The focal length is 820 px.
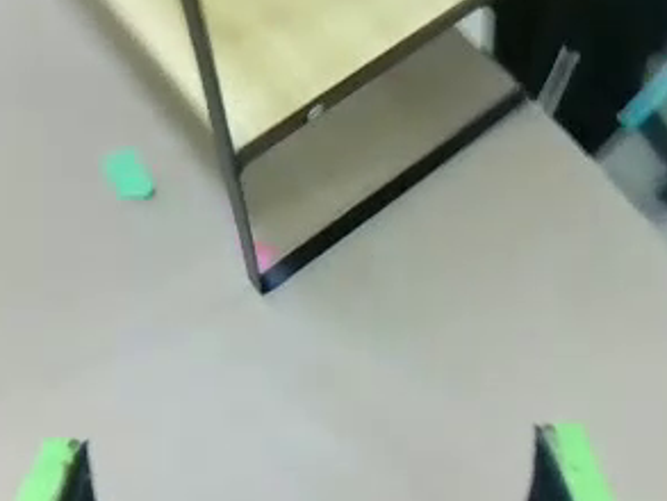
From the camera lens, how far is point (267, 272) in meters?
0.45

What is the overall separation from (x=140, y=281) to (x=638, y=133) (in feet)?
3.98

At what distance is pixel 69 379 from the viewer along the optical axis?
17.13 inches

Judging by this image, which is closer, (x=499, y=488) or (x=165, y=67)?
(x=165, y=67)

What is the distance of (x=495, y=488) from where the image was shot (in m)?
0.42

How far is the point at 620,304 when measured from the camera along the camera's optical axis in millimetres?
451

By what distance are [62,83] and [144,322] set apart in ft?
0.56

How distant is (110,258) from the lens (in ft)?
1.50

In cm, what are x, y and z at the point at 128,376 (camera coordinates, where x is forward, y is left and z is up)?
(43.6, 11.1, -7.0)

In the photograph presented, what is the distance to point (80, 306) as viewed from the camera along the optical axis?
448mm

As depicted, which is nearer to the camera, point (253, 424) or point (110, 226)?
point (253, 424)

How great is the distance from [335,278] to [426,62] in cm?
15.1

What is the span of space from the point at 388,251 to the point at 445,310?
0.05 meters

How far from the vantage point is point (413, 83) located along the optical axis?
19.55 inches

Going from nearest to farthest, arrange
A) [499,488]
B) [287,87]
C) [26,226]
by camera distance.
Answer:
1. [287,87]
2. [499,488]
3. [26,226]

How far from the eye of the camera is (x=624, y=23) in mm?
768

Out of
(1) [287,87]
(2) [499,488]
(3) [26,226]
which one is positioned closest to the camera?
(1) [287,87]

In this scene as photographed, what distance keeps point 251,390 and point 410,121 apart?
7.24 inches

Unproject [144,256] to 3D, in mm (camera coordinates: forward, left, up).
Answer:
(458, 107, -4)

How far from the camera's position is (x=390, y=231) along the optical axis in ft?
1.53

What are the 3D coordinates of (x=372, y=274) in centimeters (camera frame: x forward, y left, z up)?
(45.6, -2.2, -1.3)

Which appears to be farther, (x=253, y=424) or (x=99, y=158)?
(x=99, y=158)

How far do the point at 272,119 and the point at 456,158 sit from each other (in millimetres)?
199
